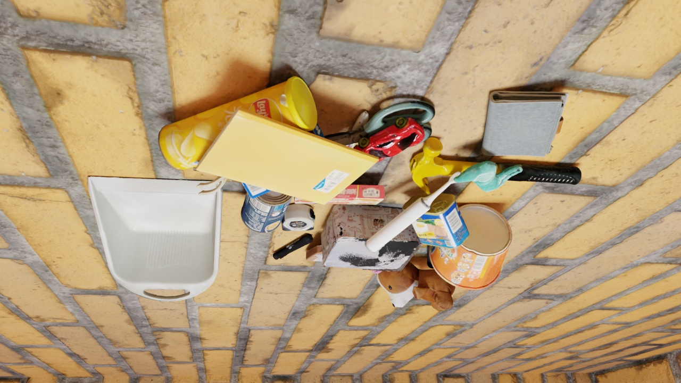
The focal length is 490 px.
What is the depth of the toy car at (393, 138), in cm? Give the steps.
Edge pixels: (365, 153), (420, 124)
Actual size parallel to the image plane ≈ 8.9 cm
Size in pixels = √((420 − 365)² + (153 − 124)²) = 62 px
Depth = focal length × actual size ÷ size in pixels = 490 × 8.9 ÷ 62 = 70.3 cm
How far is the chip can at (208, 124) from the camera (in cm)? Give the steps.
Edge pixels: (160, 149), (314, 101)
Actual size parallel to the image plane ≈ 21.9 cm
Size in pixels = √((314 − 160)² + (149 − 101)²) = 161 px
Depth = focal length × actual size ÷ size in pixels = 490 × 21.9 ÷ 161 = 66.7 cm
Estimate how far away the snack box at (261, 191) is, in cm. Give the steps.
Edge pixels: (247, 194), (323, 134)
Actual size parallel to the image plane ≈ 14.4 cm
Size in pixels = √((323 − 247)² + (194 − 134)²) = 97 px
Depth = focal length × actual size ÷ size in pixels = 490 × 14.4 ÷ 97 = 72.7 cm
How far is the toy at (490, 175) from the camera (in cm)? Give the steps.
Edge pixels: (453, 180), (522, 168)
Actual size parallel to the image plane ≈ 11.1 cm
Size in pixels = √((522 − 453)² + (180 − 168)²) = 70 px
Depth = focal length × actual size ÷ size in pixels = 490 × 11.1 ÷ 70 = 77.7 cm
